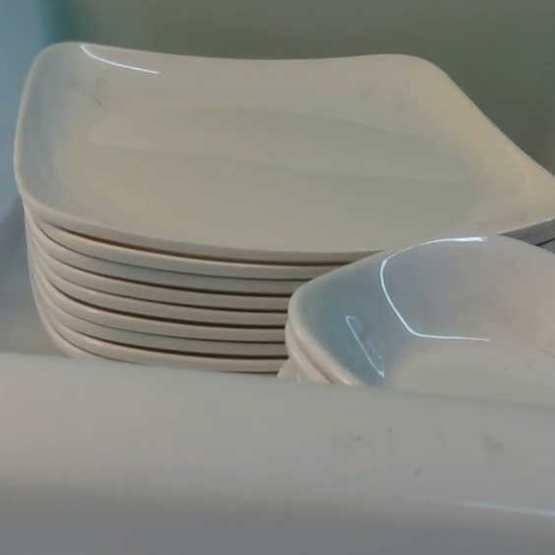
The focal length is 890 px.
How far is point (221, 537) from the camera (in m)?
0.127
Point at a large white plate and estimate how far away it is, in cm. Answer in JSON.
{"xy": [292, 161], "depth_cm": 45.2}
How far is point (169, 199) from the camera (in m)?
0.395
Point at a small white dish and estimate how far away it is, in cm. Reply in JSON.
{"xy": [472, 317], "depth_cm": 29.6}
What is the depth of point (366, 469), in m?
0.130
